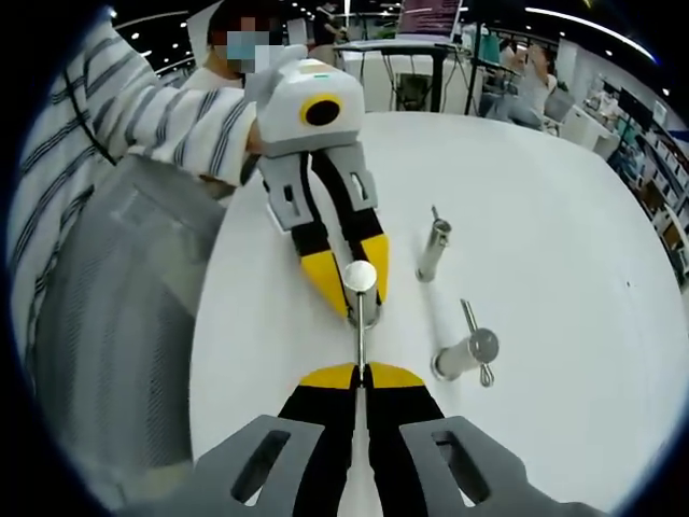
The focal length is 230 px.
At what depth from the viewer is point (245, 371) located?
154 mm

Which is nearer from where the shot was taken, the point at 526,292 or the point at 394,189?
the point at 526,292

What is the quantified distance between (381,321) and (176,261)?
0.227m

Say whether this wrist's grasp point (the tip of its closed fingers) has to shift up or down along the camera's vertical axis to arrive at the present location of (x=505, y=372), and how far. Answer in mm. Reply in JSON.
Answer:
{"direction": "down", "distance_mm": 25}

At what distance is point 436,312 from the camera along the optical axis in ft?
0.569

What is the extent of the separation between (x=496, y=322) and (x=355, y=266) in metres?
0.142

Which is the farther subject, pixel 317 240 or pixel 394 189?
pixel 394 189

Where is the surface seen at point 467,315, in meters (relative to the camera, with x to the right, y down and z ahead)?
(0.062, 0.028, 0.112)

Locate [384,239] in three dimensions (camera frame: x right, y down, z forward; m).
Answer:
(0.021, -0.017, 0.161)

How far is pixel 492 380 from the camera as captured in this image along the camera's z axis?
91 millimetres

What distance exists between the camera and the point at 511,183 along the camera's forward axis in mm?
265

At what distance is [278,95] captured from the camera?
0.102 meters

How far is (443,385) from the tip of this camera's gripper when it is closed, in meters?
0.068

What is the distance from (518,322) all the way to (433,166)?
229mm

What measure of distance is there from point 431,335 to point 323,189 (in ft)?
0.671

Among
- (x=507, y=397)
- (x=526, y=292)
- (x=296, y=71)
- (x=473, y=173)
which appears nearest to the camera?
(x=296, y=71)

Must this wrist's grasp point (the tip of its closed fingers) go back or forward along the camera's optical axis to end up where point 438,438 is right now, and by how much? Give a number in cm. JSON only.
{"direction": "back", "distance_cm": 7.7}

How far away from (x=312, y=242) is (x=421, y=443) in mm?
126

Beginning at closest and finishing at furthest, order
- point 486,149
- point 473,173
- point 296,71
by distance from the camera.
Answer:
point 296,71
point 473,173
point 486,149

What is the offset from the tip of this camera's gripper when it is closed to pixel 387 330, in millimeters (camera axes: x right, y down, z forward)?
(20, -11, 44)

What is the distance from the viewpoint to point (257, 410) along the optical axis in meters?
0.136

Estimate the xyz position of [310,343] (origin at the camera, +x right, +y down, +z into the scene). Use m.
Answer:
(-0.035, 0.062, 0.167)

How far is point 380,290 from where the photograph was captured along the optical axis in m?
0.158

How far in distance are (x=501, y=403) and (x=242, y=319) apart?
0.227 metres

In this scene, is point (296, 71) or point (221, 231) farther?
point (221, 231)

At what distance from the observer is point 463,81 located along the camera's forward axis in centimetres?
120.2

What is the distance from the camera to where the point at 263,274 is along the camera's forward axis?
0.205 m
